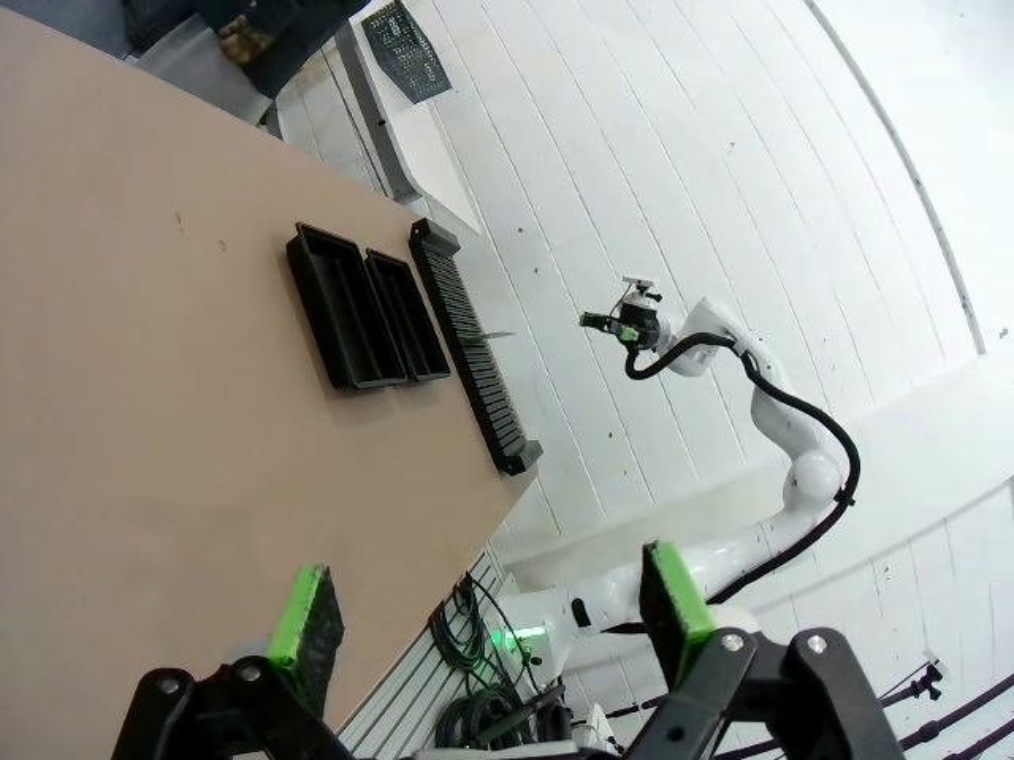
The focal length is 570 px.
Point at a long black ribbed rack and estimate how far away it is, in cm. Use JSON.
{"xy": [434, 246], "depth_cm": 103.3}
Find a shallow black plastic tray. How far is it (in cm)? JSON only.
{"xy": [392, 277], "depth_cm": 80.5}
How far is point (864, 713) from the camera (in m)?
0.07
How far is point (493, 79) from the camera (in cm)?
216.7
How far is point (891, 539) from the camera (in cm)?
187.1
